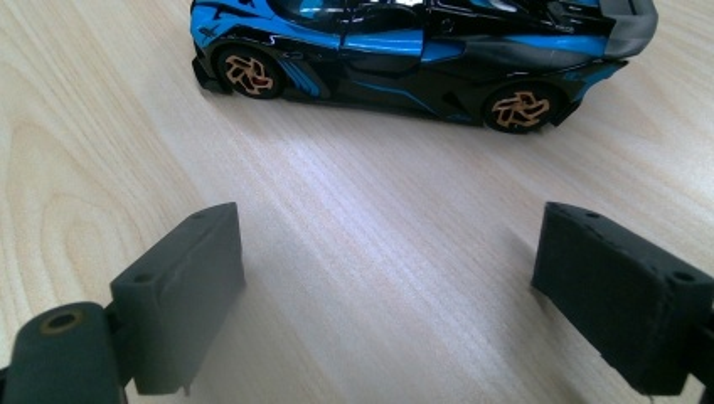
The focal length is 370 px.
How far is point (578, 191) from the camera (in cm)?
11.4
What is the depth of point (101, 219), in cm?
11.1
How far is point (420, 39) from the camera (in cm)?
10.8
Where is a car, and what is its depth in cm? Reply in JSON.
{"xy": [413, 51], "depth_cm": 10.7}
